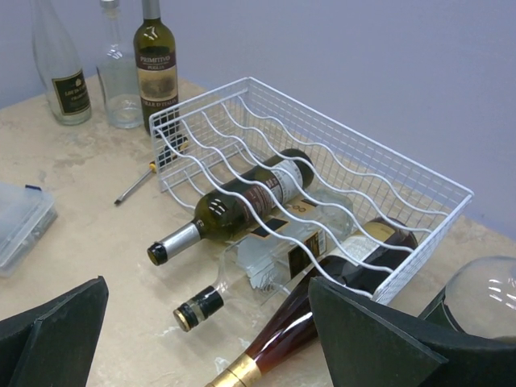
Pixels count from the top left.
Sliding the black cap @ (158,257) straight sideways out of the frame, which way is the longer trip, left or right? Answer in JSON.

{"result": "right"}

Hit the black cap @ (158,257) sideways toward the nearest side edge of the frame. Which way is that, right or left? Answer in JSON.

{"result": "left"}

